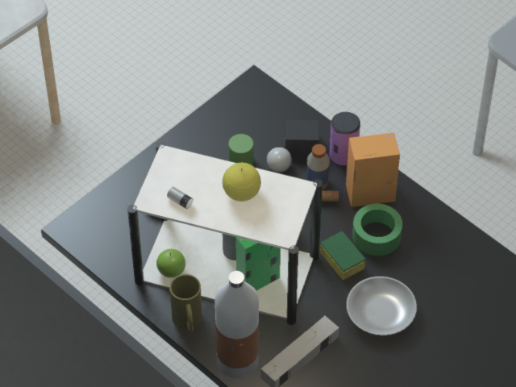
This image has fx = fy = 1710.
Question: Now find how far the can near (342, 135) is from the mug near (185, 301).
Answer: around 0.56 m

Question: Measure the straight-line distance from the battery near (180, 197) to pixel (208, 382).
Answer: around 0.98 m

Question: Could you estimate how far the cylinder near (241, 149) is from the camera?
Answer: around 3.87 m

